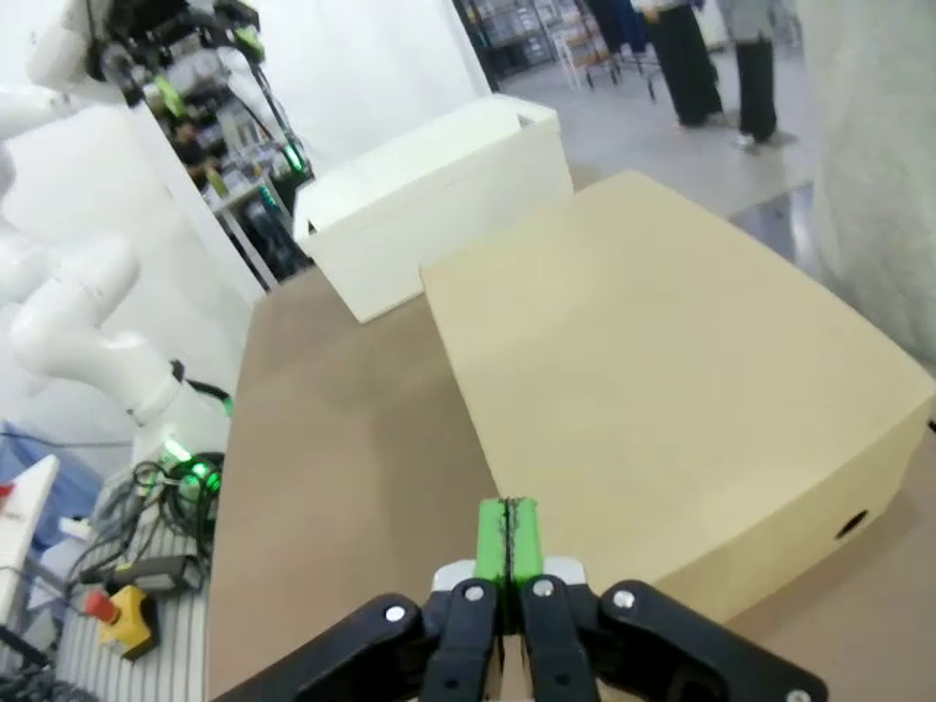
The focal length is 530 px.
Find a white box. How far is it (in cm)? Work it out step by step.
Position in the image: (423, 204)
Edge pixels: (317, 264), (559, 129)
Size in the image = sqrt((559 - 317)^2 + (264 - 129)^2) = 277 px
Real size: about 32.1 cm
Distance = focal length * real size / size in the image = 530 * 32.1 / 277 = 61.4 cm
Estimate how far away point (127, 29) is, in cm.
33.6
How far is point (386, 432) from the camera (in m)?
0.488
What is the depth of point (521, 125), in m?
0.687
